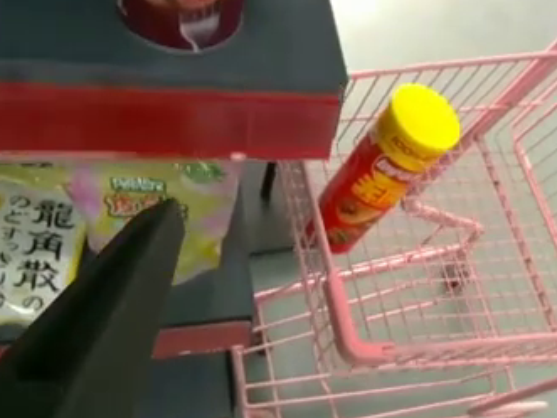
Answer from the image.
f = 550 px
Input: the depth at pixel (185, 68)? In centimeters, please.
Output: Roughly 29 centimeters
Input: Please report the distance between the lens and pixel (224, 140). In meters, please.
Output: Roughly 0.31 meters
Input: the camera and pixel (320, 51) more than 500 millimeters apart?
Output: No
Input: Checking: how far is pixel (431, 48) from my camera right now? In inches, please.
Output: Roughly 72 inches
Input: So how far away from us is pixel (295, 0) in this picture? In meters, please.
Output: Roughly 0.33 meters
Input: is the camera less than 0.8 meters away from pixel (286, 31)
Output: Yes
